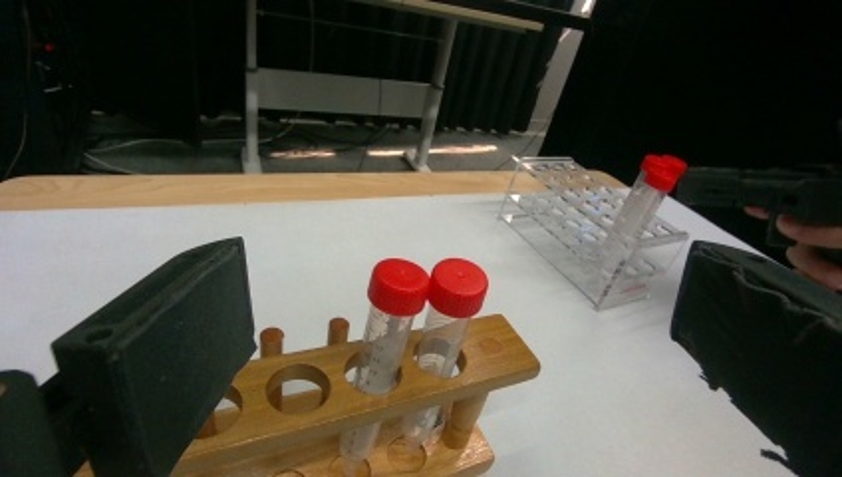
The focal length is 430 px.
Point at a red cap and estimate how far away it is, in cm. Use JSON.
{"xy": [457, 281], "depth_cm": 15.2}
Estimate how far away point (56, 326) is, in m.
0.25
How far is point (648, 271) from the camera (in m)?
0.40
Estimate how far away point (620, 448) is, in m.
0.27
